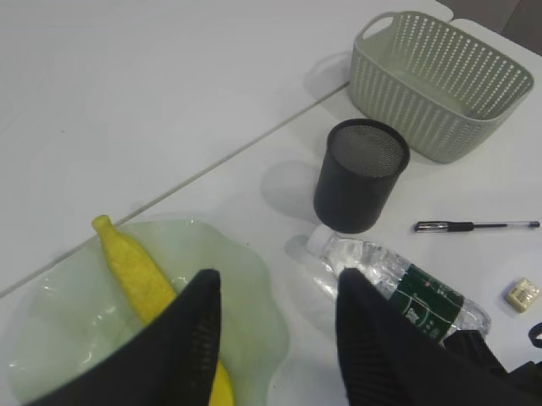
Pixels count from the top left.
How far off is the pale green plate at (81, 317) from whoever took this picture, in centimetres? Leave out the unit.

37.7

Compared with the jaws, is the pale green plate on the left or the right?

left

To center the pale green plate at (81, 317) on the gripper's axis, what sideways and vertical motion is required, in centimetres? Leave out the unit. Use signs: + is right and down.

[-17.4, 17.0]

